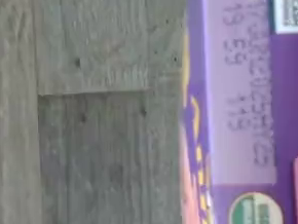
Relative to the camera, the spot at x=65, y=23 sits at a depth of 47.0 cm.
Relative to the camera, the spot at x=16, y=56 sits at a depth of 47.0 cm.
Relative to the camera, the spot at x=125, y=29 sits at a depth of 47.0 cm.
